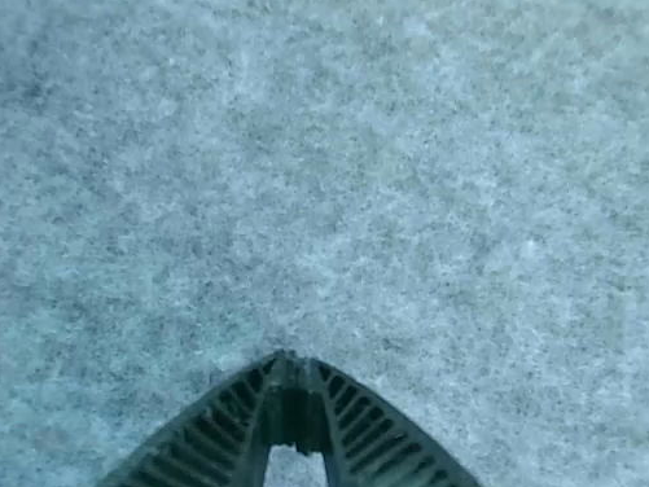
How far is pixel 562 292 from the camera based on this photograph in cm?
14.3

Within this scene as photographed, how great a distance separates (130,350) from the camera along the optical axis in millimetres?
144

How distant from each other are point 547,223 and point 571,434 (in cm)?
5.2

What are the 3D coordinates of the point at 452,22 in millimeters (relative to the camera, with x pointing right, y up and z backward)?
(34, 59, -159)

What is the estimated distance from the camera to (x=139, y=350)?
0.471 feet

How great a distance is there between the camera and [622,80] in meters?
0.156

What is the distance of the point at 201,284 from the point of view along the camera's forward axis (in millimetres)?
146

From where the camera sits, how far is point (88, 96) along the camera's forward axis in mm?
155

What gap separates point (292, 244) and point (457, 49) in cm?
6.9

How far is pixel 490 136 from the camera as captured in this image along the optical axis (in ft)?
0.500

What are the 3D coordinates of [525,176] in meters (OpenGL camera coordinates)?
(0.052, 0.017, -0.150)

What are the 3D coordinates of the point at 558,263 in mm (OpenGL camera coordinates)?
(59, -5, -145)

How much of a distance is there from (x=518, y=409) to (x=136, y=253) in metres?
0.102

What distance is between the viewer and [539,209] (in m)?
0.148

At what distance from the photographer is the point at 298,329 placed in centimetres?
14.3

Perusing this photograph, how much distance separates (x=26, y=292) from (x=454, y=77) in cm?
12.2

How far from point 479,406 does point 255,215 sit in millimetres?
72

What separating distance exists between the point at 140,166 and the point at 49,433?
6.9cm
